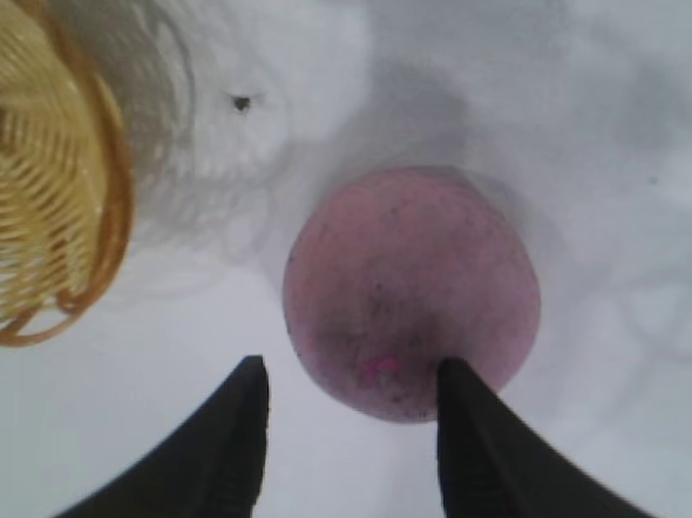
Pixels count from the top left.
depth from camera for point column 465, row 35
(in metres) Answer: 0.153 metres.
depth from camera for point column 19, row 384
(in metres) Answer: 0.238 metres.
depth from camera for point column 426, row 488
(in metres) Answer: 0.230 metres.
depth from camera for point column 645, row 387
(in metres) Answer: 0.195 metres.
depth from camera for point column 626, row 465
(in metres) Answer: 0.211 metres.
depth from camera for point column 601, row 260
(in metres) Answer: 0.176 metres.
